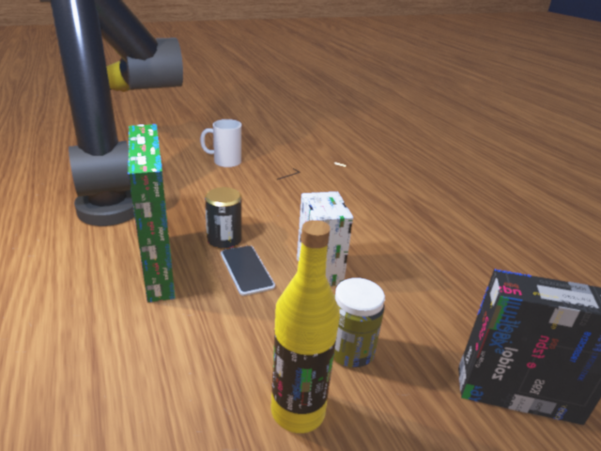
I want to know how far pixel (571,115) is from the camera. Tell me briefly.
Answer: The estimated depth of pixel (571,115) from the camera is 1845mm.
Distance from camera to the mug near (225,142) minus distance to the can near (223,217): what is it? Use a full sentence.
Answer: The depth of the mug near (225,142) exceeds that of the can near (223,217) by 335mm.
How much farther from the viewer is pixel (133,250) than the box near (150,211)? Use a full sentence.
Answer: The camera's distance to pixel (133,250) is greater than its distance to the box near (150,211) by 218mm.
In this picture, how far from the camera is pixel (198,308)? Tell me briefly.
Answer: Pixel (198,308) is at a depth of 811mm.
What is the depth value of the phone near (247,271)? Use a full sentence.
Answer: Relative to the camera, the phone near (247,271) sits at a depth of 896mm.
